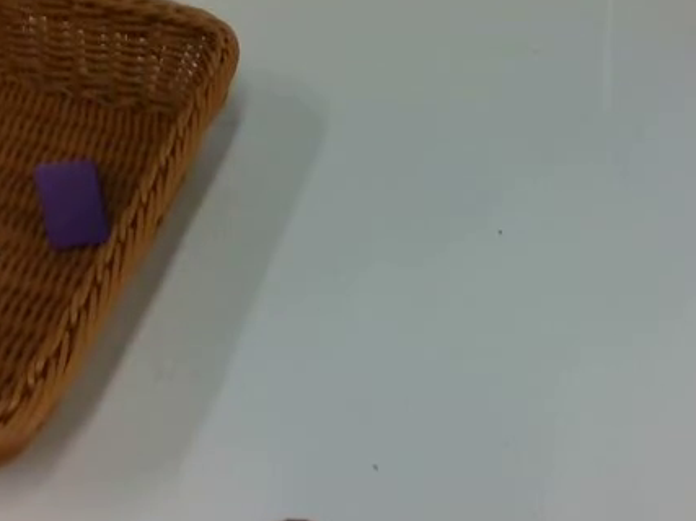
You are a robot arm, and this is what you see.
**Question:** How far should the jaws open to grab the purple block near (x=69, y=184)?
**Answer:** 2.9 cm

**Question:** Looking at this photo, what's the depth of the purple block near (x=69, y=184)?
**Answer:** 49.9 cm

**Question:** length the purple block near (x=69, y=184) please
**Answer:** 4.3 cm

